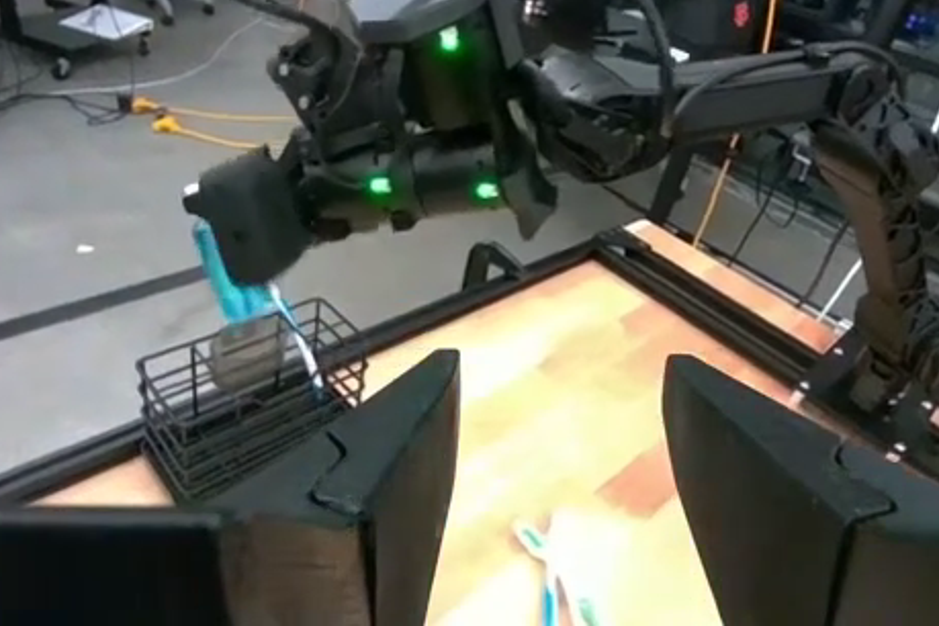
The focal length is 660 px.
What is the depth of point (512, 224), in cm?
272.4
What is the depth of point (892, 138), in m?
0.459
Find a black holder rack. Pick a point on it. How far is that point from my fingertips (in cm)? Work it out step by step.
Where the fingertips would meet: pixel (560, 380), depth ~ 11.0 cm
Black holder rack: pixel (236, 401), depth ~ 52.9 cm
Ahead = object depth - fingertip depth = 52.9 - 11.0 = 41.9 cm
Right of the fingertips ~ -22.1 cm
Down from the fingertips ~ 9.1 cm
Straight-line distance = sqrt(ahead**2 + right**2 + down**2) = sqrt(41.9**2 + (-22.1)**2 + 9.1**2) = 48.2 cm
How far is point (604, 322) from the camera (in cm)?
78.7
